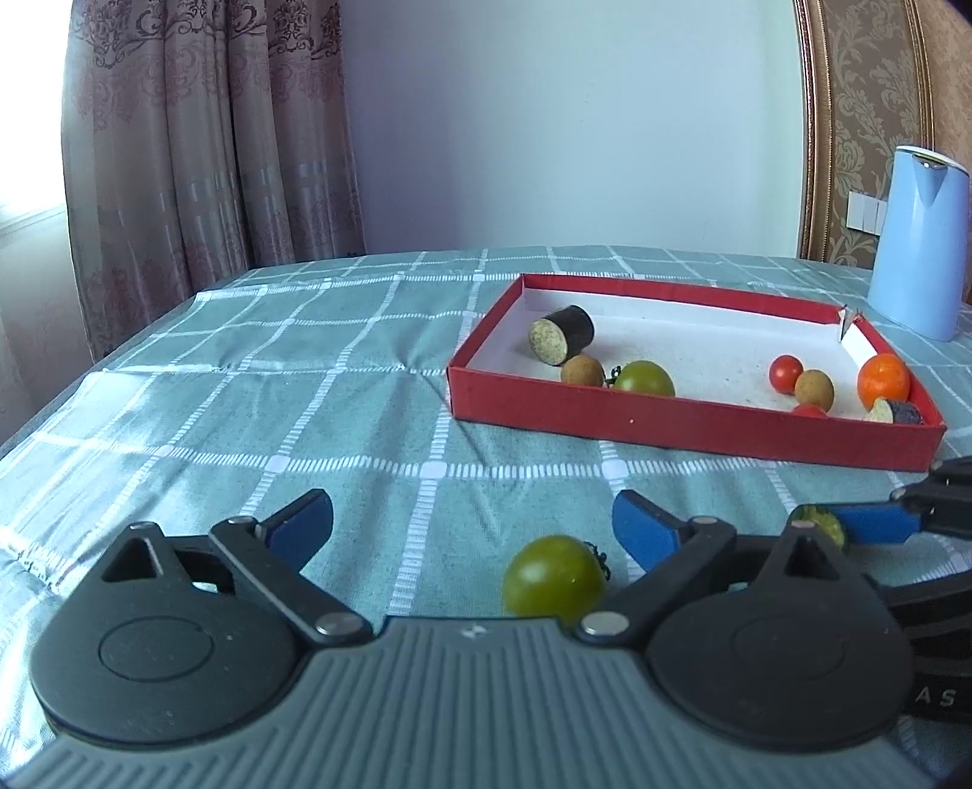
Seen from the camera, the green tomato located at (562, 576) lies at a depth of 5.4 inches.
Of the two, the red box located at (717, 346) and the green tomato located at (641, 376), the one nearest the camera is the green tomato.
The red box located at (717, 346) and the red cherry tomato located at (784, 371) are 3.0 inches apart.
